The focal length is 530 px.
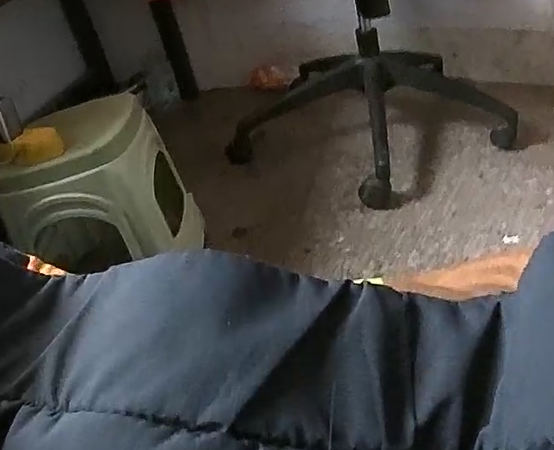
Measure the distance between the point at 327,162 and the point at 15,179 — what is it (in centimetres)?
68.5

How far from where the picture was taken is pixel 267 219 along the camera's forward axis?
3.480 feet

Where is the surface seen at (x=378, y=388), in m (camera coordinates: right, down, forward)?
(0.024, 0.037, 0.118)

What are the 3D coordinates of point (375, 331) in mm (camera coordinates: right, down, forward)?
(25, 26, 129)

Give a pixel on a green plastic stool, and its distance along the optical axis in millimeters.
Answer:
[96, 182], 713 millimeters

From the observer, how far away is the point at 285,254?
3.170ft

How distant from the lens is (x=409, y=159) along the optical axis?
3.750 ft

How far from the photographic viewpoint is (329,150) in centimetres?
121.7

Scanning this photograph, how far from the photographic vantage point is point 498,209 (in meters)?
0.972

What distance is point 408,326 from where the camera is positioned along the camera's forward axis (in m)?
0.133

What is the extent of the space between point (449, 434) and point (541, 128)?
126.4 cm

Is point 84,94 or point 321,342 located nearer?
point 321,342

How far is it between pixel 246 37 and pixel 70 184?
97.1cm

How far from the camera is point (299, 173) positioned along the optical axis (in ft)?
3.824

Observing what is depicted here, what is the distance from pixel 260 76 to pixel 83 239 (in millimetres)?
955

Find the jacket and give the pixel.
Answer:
(217, 362)

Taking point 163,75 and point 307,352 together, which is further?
point 163,75

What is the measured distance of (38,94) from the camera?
4.627 ft

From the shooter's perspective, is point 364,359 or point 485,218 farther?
point 485,218
